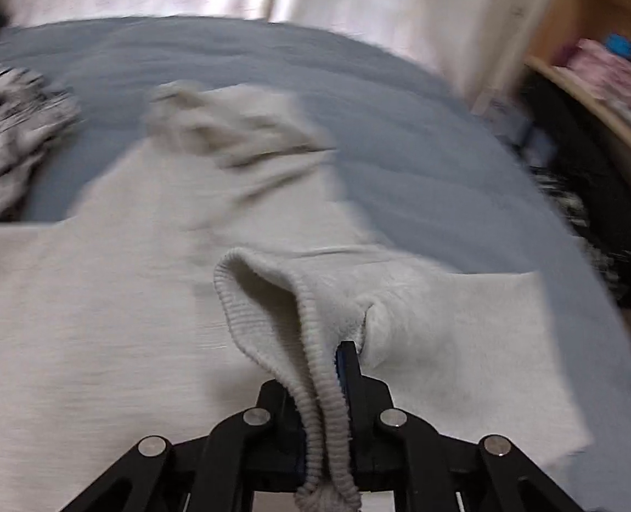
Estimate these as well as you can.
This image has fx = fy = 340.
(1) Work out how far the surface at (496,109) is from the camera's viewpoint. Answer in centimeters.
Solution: The surface at (496,109) appears at a camera distance of 108.7 centimeters.
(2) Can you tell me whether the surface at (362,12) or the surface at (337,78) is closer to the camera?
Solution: Of the surface at (362,12) and the surface at (337,78), the one in front from the camera's view is the surface at (337,78).
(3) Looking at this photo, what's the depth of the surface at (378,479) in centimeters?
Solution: From where the picture was taken, the surface at (378,479) is about 6.6 centimeters away.
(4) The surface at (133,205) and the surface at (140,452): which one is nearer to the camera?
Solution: Depth-wise, of the surface at (133,205) and the surface at (140,452), the nearer is the surface at (140,452).
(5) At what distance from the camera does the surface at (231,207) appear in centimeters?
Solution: The surface at (231,207) lies at roughly 30.7 centimeters from the camera.
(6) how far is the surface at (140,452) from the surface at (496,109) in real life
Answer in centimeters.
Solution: The Euclidean distance from the surface at (496,109) to the surface at (140,452) measures 141.0 centimeters.
